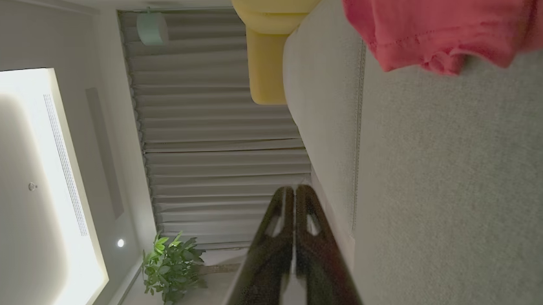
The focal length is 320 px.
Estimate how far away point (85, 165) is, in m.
3.14
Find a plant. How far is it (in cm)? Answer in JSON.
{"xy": [171, 263], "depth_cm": 335.7}
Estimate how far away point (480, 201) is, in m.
0.17
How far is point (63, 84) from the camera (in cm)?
281.3
